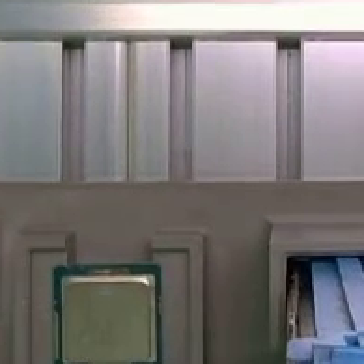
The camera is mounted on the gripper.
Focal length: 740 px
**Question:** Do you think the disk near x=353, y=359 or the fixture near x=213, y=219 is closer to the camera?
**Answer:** the disk

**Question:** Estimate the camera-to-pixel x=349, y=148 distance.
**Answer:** 265 mm

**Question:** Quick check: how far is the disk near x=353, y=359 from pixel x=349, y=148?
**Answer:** 145 mm

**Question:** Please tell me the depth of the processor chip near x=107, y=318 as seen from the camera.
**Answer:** 264 mm

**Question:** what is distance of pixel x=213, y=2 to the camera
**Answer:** 268 mm

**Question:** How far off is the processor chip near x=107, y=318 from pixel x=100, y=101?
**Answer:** 77 mm

